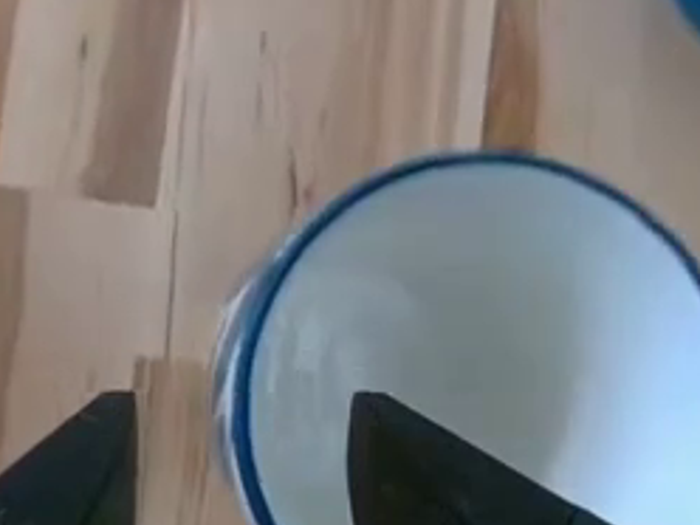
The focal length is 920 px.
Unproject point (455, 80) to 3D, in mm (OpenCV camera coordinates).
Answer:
(28, -51, 269)

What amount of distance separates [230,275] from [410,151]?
6.2 cm

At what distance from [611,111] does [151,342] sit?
0.147 m

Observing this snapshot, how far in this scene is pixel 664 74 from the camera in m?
0.286

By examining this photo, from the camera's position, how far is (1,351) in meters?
0.230

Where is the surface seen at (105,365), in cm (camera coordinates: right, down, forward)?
(-6.5, 2.8, 23.7)

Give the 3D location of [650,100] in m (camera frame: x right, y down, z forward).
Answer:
(0.084, -0.047, 0.284)

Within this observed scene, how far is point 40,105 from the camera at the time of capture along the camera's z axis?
0.237m

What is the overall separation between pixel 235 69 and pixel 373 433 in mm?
175

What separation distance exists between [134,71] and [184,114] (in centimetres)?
1.8

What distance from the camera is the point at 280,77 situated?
0.256 meters

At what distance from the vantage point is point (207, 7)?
0.252m

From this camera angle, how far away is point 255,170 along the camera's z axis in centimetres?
25.2

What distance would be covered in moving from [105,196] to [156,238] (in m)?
0.018

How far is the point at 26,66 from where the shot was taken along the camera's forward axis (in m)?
0.237

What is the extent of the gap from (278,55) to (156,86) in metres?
0.035

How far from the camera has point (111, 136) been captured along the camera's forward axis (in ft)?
0.794

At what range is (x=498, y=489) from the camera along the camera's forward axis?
8.2cm
